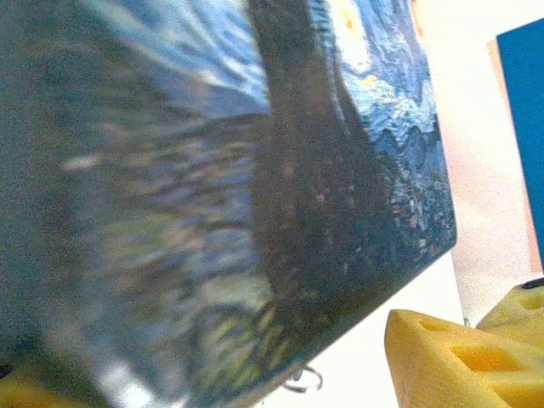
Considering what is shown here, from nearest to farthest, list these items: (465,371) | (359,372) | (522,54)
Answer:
(465,371)
(359,372)
(522,54)

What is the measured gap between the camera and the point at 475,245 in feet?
1.980

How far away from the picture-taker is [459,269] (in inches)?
24.44

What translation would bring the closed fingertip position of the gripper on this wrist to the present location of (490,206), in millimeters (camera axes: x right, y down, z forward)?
(385, -30, 493)

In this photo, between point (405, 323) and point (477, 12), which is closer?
point (405, 323)

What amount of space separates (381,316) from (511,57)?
548 millimetres

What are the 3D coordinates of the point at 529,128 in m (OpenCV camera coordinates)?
(0.429, -0.125, 0.551)

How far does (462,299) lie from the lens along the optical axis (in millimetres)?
623

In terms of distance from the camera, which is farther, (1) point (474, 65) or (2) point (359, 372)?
(1) point (474, 65)

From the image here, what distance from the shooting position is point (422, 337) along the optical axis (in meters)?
0.073

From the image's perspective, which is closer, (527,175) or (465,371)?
(465,371)

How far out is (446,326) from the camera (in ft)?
0.257

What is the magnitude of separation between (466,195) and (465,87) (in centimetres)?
19.5

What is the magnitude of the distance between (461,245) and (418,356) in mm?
629

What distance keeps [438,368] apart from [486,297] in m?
0.660

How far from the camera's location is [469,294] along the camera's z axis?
616 mm

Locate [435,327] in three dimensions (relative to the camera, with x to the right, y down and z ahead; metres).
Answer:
(0.039, 0.029, 0.079)

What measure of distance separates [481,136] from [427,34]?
21.7cm

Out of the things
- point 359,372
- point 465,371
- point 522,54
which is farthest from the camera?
point 522,54

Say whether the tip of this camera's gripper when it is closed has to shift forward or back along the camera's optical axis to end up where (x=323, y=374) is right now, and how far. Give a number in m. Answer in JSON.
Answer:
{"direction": "forward", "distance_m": 0.089}

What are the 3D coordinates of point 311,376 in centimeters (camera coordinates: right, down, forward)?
(2.0, 8.9, 17.2)

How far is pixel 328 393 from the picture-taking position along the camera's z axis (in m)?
0.184

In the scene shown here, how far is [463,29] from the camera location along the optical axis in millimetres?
593

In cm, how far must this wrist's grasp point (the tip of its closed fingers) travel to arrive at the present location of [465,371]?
4.7

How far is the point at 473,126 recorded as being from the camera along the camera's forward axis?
59.4 cm

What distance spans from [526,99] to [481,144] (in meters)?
0.095

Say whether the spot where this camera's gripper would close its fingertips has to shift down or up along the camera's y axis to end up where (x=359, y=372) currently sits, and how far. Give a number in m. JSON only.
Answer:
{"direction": "down", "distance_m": 0.076}
